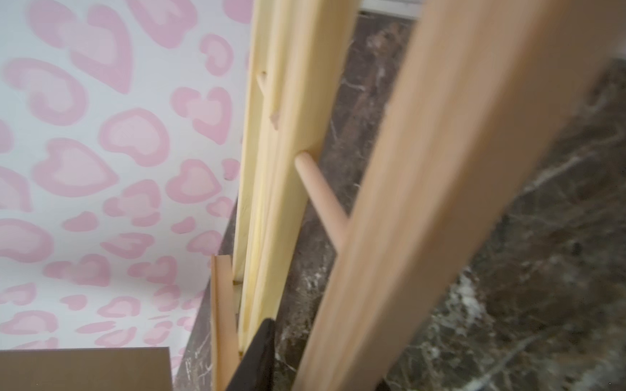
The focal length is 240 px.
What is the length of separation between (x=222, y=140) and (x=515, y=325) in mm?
340

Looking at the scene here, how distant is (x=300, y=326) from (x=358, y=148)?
6.23 inches

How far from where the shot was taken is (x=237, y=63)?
293mm

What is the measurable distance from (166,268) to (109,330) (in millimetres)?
163

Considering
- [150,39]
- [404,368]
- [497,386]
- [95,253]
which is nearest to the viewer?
[497,386]

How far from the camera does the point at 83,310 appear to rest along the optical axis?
384mm

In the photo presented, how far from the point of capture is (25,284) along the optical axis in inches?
12.50

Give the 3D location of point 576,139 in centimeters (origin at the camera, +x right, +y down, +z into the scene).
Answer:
(10.8, -2.1, 10.3)

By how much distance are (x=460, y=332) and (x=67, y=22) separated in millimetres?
374

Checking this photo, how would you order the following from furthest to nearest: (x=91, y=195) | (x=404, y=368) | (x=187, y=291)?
(x=187, y=291), (x=91, y=195), (x=404, y=368)

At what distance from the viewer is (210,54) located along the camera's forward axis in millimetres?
274

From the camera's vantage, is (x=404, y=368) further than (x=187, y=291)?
No

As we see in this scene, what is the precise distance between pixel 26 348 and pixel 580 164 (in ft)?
2.21

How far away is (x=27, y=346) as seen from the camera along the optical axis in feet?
1.22

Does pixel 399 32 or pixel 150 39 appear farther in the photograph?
pixel 150 39

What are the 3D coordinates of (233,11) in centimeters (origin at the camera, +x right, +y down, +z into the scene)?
(-8.8, -19.0, 26.2)

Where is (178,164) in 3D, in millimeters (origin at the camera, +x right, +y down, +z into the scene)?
(-186, -40, 327)

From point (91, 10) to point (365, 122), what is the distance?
26.5cm

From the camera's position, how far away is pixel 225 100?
31.0 centimetres

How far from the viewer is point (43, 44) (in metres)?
0.21

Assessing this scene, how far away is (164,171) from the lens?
323 millimetres

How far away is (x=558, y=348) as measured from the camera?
0.337 ft
